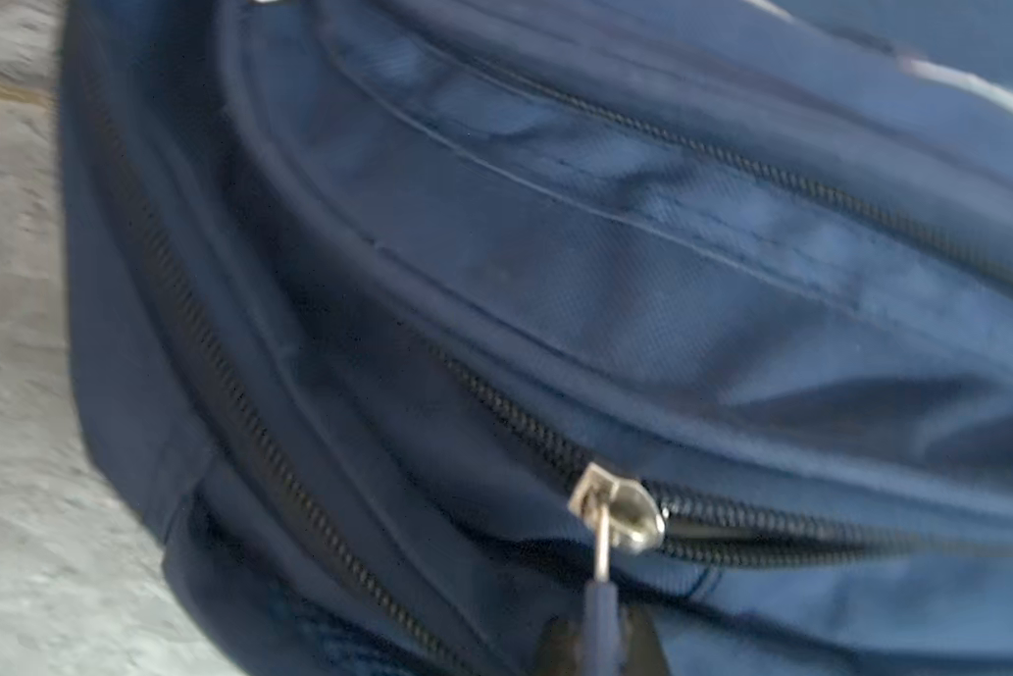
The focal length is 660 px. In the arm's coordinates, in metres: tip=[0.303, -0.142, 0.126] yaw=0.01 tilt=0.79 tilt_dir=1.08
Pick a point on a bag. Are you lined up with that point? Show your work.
Bag: at (609, 134)
Spot straight below the gripper: (413, 527)
Gap right in the image ≈ 0.008 m
Gap up in the image ≈ 0.076 m
Image right, in the arm's axes = (cos(yaw), sin(yaw)) = (cos(0.01), sin(0.01)) = (1.000, 0.010)
Image up, in the arm's axes = (-sin(yaw), cos(yaw)) = (-0.010, 1.000)
Move = gap right × image right + gap up × image up = 0.008 × (1.000, 0.010) + 0.076 × (-0.010, 1.000) = (0.007, 0.076) m
Target = tip + move = (0.303, -0.142) + (0.007, 0.076) = (0.310, -0.066) m
Length of the move = √(0.007² + 0.076²) = 0.076 m
Lined up (within 0.02 m)? 0.076 ≥ 0.02, so no
